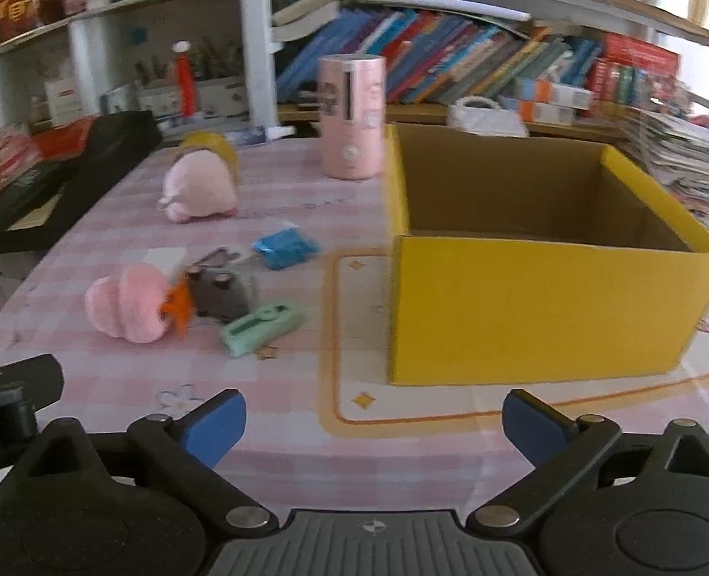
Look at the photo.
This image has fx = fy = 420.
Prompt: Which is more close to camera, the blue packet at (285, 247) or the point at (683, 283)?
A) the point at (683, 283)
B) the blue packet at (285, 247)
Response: A)

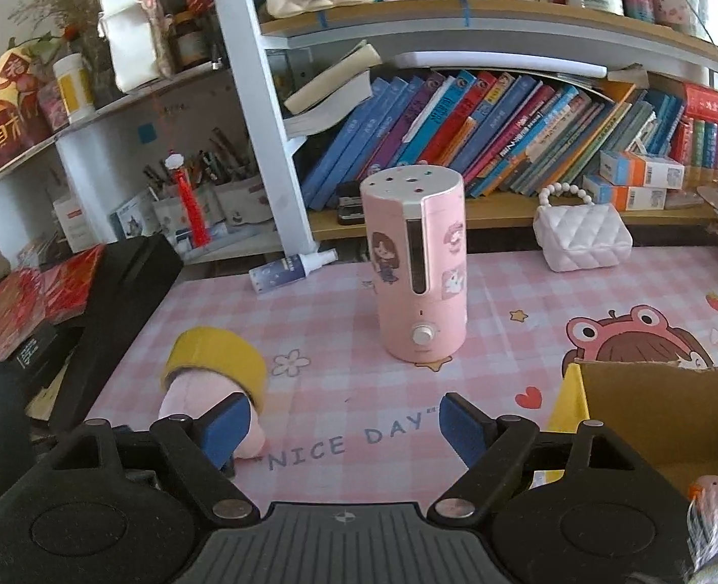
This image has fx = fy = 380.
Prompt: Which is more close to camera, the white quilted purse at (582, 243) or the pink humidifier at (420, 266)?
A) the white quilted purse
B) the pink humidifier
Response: B)

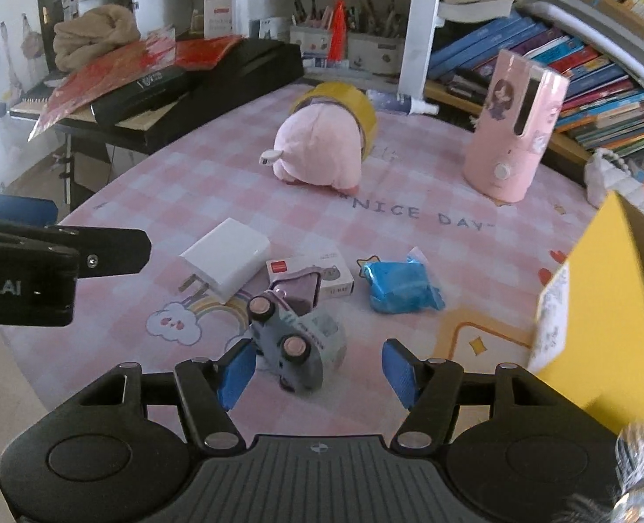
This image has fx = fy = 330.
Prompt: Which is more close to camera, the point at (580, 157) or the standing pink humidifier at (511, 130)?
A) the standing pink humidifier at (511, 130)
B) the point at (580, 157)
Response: A)

